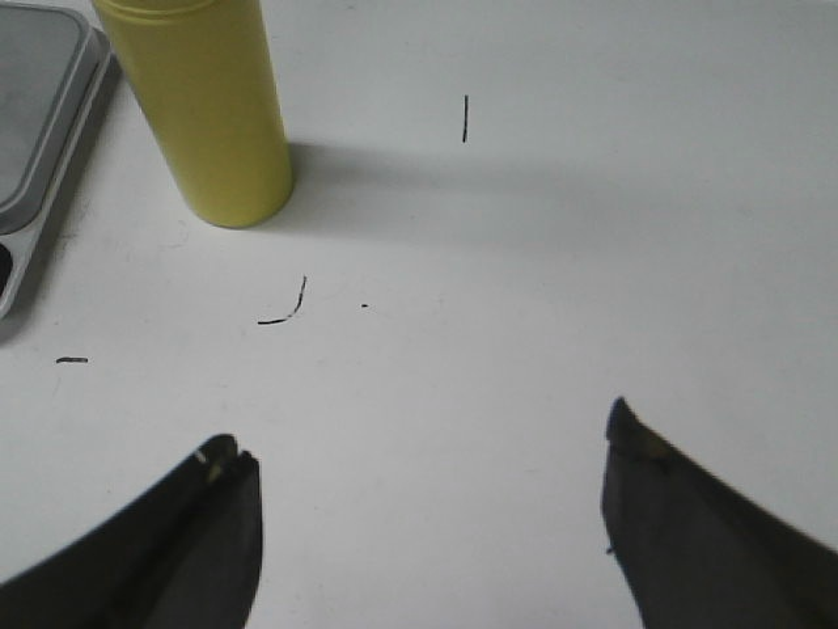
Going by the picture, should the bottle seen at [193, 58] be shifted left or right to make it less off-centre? right
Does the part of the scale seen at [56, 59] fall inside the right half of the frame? no
